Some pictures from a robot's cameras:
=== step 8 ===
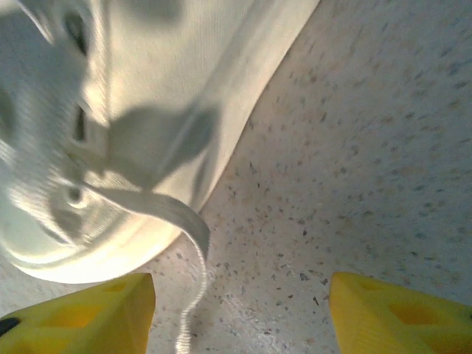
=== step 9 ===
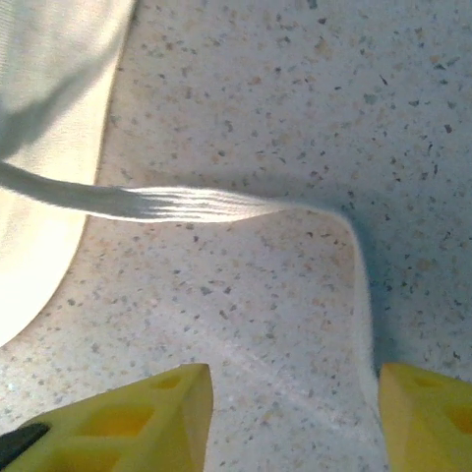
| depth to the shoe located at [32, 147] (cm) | 13.8 |
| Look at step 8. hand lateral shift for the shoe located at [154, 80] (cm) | left 3.3 |
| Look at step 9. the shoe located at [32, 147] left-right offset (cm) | left 9.4 |
